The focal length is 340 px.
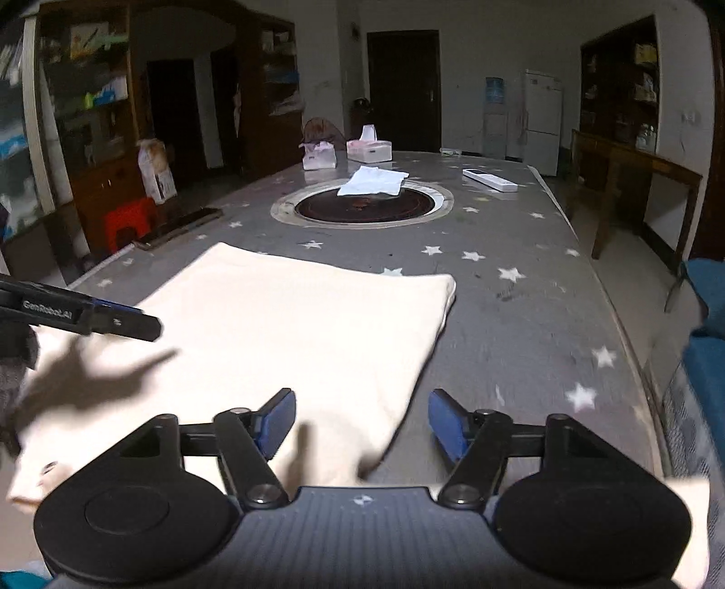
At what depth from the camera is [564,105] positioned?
333.2 centimetres

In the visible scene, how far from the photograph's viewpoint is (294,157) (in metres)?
3.902

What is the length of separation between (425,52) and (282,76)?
6.695 ft

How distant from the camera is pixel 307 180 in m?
0.727

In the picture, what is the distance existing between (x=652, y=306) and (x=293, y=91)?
4385 mm

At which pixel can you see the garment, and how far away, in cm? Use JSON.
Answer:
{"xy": [295, 326], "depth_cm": 25.8}

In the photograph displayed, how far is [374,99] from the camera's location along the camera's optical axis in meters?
4.191

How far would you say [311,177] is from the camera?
74.7 centimetres

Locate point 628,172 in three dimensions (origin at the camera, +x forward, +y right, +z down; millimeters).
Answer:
(2232, 2520, -1335)

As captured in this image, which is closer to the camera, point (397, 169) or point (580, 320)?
point (580, 320)

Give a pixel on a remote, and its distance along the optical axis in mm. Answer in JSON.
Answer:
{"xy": [490, 179], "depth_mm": 622}

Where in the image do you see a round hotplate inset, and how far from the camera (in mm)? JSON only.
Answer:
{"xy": [362, 204], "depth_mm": 553}

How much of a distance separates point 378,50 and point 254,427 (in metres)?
5.315

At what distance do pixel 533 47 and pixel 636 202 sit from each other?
2752 mm

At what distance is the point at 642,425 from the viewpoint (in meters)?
0.159

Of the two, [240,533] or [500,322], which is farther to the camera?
[500,322]

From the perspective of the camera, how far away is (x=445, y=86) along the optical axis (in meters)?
3.858

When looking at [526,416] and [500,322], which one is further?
[500,322]

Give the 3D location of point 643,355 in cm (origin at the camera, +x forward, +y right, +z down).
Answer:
(110.9, 126.1, 18.6)

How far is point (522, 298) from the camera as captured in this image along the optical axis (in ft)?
0.941
